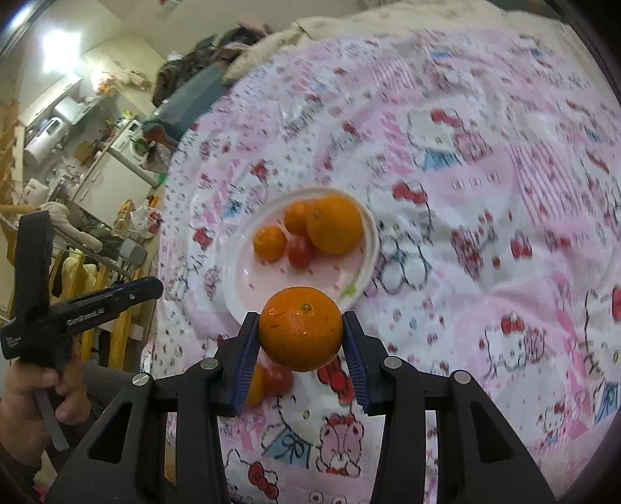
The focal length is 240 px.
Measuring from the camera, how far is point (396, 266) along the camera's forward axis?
0.224 meters

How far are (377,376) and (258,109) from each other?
2.004 ft

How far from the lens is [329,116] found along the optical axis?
0.380m

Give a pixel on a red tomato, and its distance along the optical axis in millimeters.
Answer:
(299, 251), 272 millimeters

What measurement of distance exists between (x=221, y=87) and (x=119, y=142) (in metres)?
2.199

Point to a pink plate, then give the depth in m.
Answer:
(271, 285), 0.296 m

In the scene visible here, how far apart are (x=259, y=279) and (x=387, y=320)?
172 mm

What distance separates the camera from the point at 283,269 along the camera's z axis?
301 mm

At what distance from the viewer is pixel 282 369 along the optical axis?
22.6 cm

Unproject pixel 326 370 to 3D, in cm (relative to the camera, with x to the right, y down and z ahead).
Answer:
(2.5, 10.9, 21.6)

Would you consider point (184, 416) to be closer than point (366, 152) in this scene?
Yes

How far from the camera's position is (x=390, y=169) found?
274mm

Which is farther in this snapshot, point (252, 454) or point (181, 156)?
point (181, 156)

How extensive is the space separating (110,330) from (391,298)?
1.739m

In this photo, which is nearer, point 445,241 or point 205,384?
point 205,384

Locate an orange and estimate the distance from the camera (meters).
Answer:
[299,329], 0.102 meters

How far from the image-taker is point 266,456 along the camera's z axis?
0.587 ft

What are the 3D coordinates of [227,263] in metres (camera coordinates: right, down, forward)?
(-0.099, 0.007, 0.313)

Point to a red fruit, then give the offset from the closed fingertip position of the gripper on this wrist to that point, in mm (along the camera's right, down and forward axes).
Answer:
(278, 378), offset (-24, 85, 90)

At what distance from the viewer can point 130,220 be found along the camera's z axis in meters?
1.685

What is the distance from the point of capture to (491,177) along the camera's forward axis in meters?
0.191
